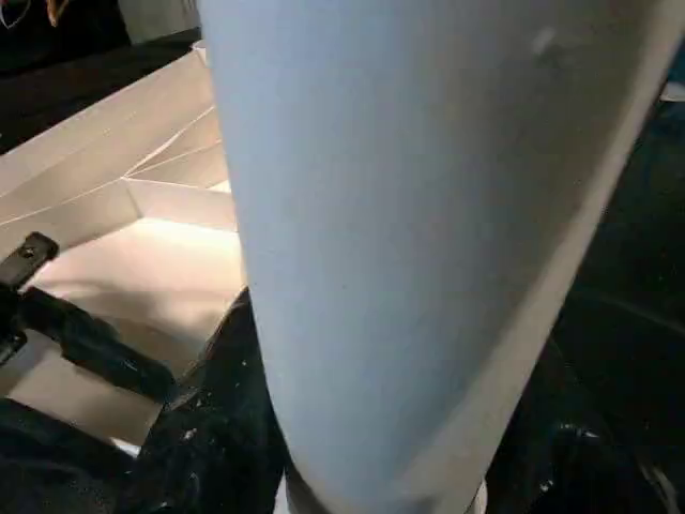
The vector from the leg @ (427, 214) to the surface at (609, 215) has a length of 311 mm.
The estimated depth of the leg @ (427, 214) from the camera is 46 mm.
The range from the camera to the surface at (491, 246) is 48 mm.
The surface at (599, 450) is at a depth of 61 mm.
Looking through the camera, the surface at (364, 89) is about 40 mm away.
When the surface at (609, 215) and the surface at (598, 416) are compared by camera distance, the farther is the surface at (609, 215).
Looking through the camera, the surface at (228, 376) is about 70 mm away.
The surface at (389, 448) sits 66 mm from the camera.
